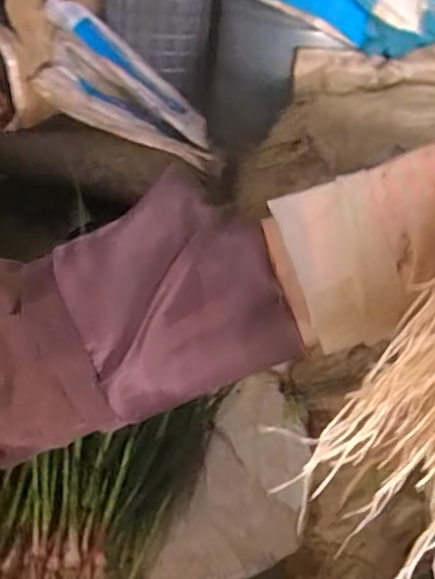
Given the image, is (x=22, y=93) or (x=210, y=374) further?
(x=22, y=93)

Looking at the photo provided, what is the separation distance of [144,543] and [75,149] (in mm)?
815

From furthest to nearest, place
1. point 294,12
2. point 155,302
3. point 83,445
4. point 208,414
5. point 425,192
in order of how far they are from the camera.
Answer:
point 294,12 → point 208,414 → point 83,445 → point 155,302 → point 425,192

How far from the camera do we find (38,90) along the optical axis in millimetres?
1190

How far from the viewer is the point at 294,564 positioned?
2.277 ft

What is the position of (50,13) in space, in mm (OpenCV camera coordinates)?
(-370, -612, 1266)

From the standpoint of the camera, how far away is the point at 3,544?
2.276ft

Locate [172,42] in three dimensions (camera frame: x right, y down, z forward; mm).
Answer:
(-100, -554, 1292)

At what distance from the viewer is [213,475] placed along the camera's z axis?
0.84 m

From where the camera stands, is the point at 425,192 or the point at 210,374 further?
the point at 210,374

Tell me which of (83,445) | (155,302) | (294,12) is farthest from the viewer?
(294,12)

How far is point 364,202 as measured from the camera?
22.3 cm

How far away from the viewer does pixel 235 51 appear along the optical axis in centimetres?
127.1

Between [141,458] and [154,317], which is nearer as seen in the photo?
[154,317]

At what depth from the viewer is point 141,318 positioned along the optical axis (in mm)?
241

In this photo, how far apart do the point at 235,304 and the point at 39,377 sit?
0.09m

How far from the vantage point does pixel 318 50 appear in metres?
1.19

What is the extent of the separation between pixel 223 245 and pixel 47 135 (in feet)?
3.67

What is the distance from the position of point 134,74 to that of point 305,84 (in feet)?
1.30

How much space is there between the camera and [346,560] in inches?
26.29

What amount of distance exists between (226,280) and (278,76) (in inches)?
44.21

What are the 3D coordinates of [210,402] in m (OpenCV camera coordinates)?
(-0.010, 0.161, 0.878)

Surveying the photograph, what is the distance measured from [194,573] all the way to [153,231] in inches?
24.26
